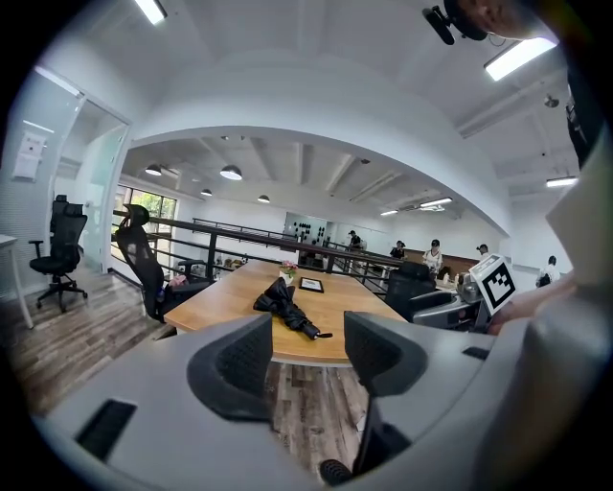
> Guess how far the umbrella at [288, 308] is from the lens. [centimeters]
approx. 49.1 centimeters
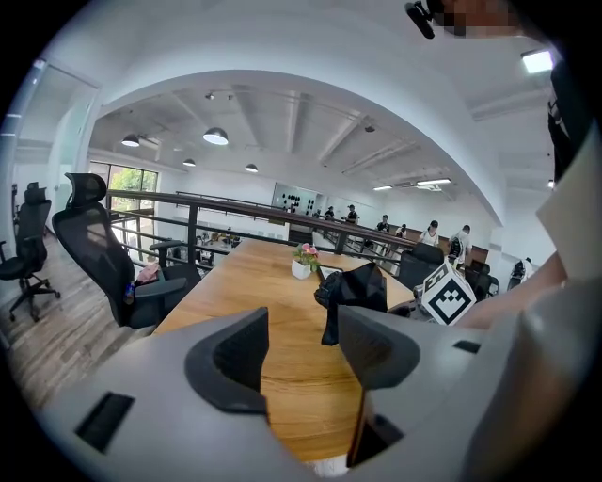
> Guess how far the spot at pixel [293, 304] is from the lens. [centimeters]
approx. 40.7 centimeters
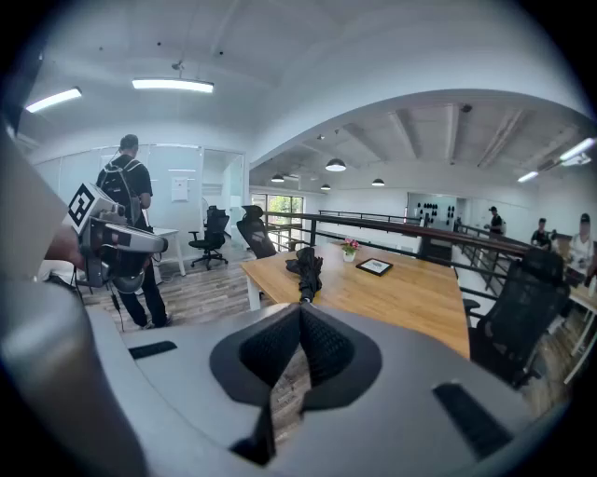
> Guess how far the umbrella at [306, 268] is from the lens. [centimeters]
approx. 58.6 centimeters
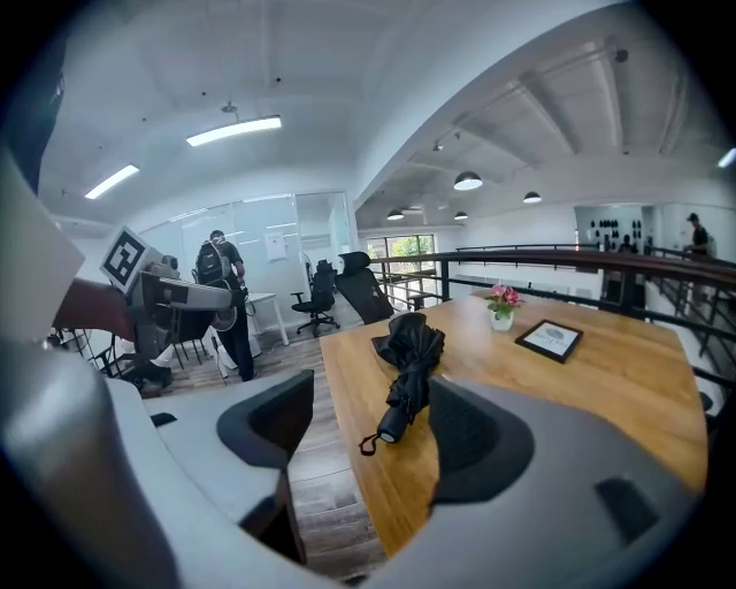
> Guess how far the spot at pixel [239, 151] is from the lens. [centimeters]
approx. 211.2 centimeters
